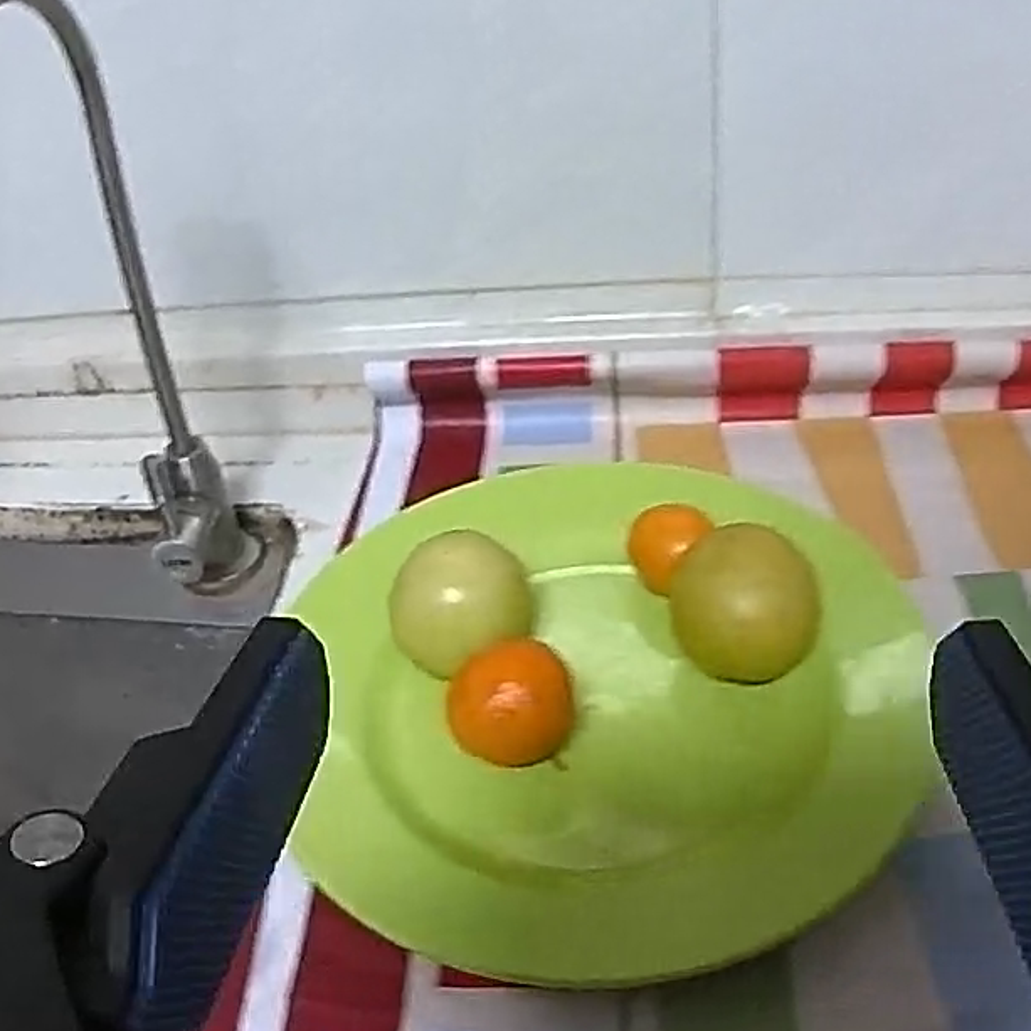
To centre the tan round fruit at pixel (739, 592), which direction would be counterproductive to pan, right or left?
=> left
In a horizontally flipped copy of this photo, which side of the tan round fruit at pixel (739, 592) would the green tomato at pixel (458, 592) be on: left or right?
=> right
